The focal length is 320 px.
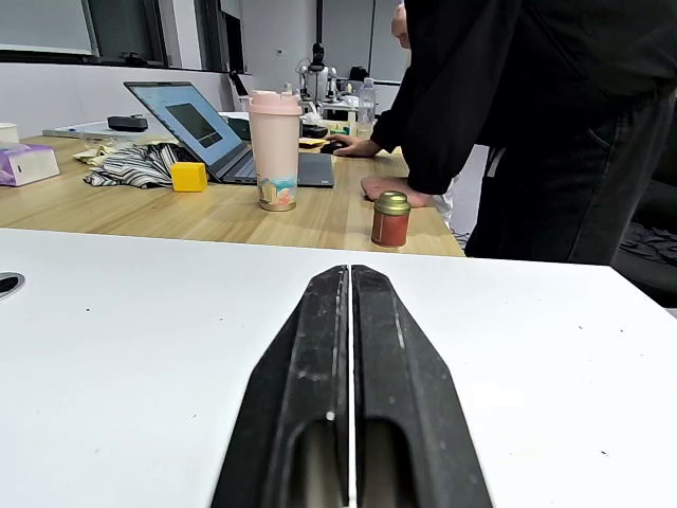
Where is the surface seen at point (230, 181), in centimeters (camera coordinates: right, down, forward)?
(-26.0, -18.5, 72.0)

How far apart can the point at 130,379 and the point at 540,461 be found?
27.9 cm

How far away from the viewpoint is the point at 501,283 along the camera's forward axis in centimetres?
38.8

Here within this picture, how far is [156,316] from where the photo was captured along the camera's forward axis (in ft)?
0.96

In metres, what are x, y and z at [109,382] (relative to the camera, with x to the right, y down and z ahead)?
(-0.168, 0.085, 0.228)

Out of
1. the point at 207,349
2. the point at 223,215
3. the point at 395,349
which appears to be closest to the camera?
the point at 395,349

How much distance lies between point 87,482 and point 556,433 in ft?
0.93

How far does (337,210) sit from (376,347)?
56.9 centimetres

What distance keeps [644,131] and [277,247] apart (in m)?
0.68

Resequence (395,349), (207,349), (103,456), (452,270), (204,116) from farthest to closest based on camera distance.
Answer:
(204,116) → (452,270) → (207,349) → (103,456) → (395,349)

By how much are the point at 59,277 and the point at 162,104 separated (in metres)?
0.54

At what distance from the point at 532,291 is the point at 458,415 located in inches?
14.83

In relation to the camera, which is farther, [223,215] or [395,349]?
[223,215]

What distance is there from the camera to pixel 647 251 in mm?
1112

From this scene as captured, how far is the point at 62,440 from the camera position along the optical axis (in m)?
0.19

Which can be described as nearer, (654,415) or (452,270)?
(654,415)

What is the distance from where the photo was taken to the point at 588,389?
25.3 cm

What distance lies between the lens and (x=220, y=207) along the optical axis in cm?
59.0

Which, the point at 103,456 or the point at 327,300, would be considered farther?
the point at 103,456

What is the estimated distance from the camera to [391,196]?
464 millimetres

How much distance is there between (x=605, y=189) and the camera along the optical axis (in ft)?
2.07

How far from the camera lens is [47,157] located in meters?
0.66

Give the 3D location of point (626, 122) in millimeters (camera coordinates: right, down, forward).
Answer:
(497, -250, 563)
